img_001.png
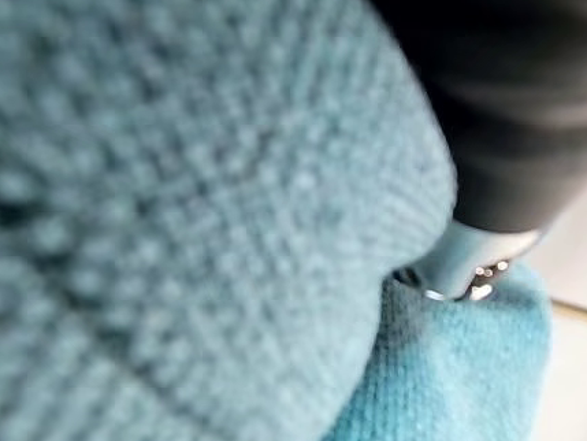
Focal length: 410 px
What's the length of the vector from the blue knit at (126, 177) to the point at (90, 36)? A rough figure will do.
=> 15mm.
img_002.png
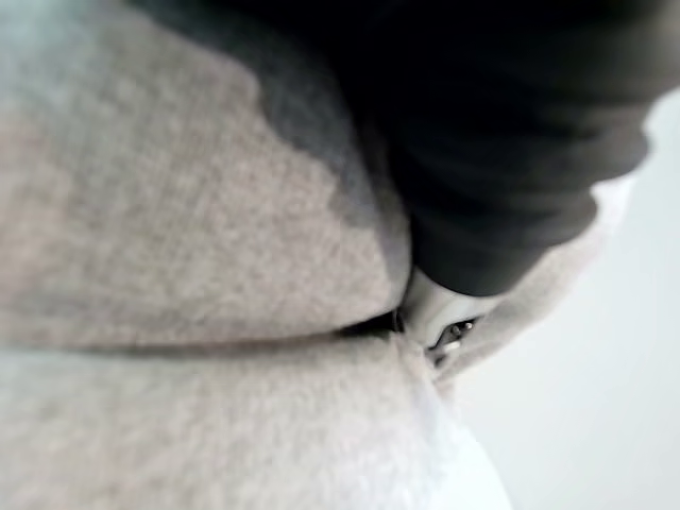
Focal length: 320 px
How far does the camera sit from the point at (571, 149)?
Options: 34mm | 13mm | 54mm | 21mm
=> 54mm
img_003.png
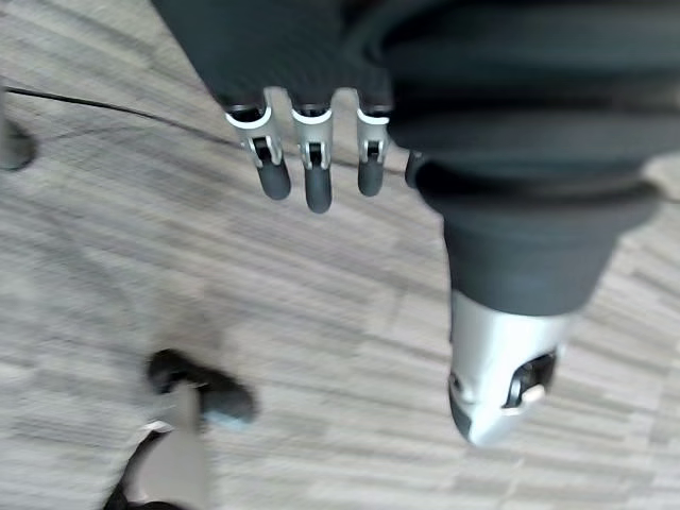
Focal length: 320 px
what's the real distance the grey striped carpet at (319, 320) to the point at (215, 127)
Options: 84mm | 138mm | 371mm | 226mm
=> 371mm
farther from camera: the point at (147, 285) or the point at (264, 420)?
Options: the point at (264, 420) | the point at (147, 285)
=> the point at (264, 420)
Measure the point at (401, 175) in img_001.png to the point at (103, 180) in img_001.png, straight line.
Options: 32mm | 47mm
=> 47mm
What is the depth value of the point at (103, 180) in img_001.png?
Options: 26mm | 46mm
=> 46mm
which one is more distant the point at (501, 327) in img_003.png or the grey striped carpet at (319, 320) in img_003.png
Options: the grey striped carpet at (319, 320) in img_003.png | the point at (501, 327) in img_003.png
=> the grey striped carpet at (319, 320) in img_003.png
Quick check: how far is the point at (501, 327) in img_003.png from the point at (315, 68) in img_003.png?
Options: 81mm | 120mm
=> 120mm
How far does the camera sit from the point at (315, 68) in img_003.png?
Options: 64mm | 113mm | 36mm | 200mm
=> 64mm
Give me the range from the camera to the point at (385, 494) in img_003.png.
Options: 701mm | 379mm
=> 701mm
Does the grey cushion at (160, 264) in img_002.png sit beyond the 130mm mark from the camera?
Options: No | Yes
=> No
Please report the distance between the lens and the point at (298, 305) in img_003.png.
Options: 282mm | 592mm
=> 592mm
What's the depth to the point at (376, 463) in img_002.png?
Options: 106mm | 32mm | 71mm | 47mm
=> 71mm
